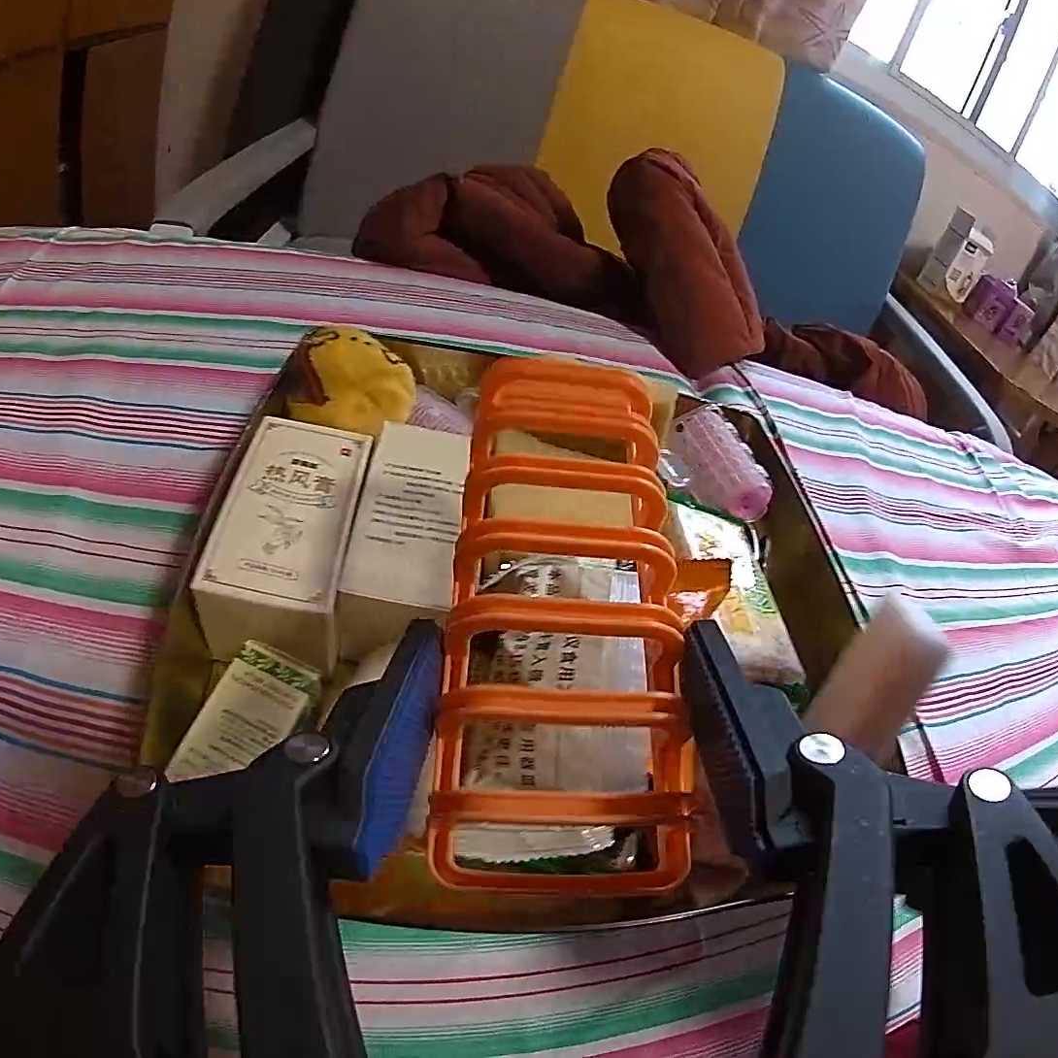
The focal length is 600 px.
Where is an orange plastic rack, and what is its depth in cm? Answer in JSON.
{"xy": [528, 394], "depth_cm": 15.8}
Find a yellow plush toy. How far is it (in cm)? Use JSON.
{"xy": [356, 380], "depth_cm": 25.8}
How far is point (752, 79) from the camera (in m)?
0.811
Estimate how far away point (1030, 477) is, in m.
0.625
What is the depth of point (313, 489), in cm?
20.9
